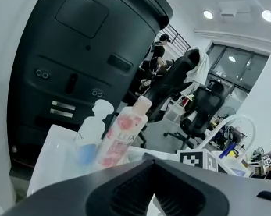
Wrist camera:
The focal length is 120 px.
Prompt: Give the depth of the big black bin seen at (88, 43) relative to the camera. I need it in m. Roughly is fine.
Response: The depth of the big black bin seen at (88, 43) is 0.38 meters.

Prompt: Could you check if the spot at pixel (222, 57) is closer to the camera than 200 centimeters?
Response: No

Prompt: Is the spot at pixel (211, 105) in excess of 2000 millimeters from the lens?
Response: No

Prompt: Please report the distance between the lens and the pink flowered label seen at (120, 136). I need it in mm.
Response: Relative to the camera, the pink flowered label seen at (120, 136) sits at a depth of 248 millimeters.

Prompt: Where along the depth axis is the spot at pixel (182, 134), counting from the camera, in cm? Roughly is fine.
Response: From the lens, the spot at pixel (182, 134) is about 217 centimeters away.

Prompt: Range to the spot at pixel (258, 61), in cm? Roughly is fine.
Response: The z-distance from the camera to the spot at pixel (258, 61) is 309 centimeters.

